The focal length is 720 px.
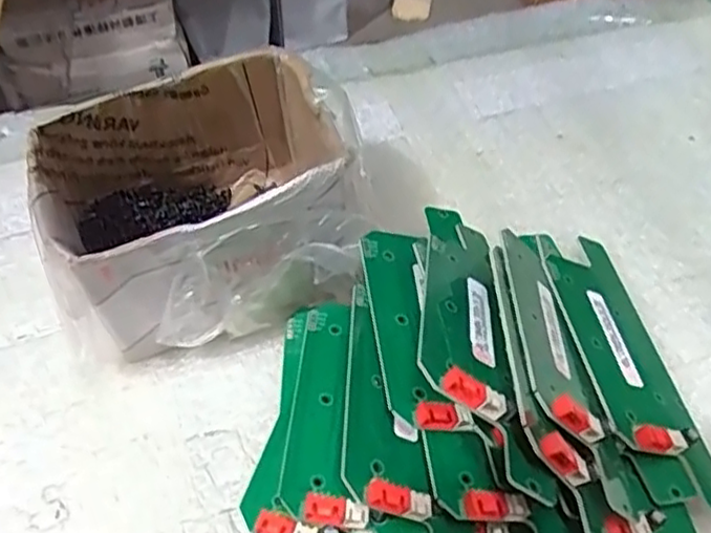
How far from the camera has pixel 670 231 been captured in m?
0.37

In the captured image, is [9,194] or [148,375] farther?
[9,194]

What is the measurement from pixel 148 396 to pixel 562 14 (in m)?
0.38

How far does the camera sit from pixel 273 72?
1.120 ft

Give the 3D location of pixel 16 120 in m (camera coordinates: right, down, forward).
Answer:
(-0.193, -0.083, 0.412)

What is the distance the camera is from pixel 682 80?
0.45 metres

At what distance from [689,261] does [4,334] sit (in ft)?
1.09

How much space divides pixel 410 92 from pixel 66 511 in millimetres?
294

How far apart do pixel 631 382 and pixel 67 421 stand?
0.776 ft

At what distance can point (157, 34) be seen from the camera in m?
1.67

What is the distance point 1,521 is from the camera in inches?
11.17

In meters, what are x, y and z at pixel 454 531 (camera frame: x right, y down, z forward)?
(0.034, 0.091, 0.248)

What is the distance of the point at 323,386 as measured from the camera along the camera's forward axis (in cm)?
28.4

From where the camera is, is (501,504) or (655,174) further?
(655,174)

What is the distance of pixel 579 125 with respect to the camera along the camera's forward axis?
0.42 meters

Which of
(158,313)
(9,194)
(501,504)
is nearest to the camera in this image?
(501,504)

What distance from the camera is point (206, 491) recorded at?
11.45 inches

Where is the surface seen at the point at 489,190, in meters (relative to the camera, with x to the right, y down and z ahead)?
(0.073, -0.041, 0.395)

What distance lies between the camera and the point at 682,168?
398 millimetres

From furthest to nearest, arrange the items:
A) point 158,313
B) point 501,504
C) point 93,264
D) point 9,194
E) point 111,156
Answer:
point 9,194 > point 111,156 > point 158,313 > point 93,264 > point 501,504

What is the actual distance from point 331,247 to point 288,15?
1458mm

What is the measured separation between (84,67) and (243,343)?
141.0 cm

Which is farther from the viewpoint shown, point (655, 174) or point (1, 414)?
point (655, 174)
